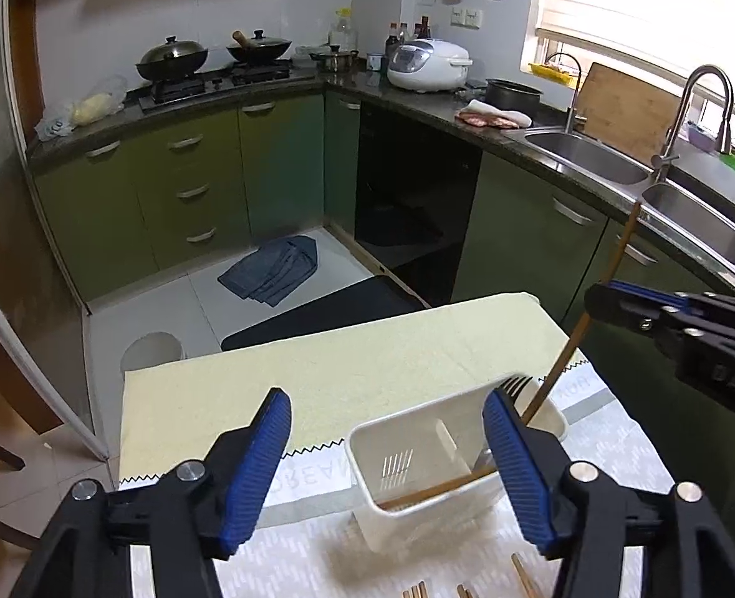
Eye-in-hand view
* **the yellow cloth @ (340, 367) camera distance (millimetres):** 457
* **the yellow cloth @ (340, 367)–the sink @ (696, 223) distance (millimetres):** 941
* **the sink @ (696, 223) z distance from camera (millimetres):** 699
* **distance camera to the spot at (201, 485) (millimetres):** 75
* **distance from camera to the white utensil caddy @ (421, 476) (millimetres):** 294
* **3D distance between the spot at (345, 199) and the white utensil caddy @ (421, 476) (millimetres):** 1564
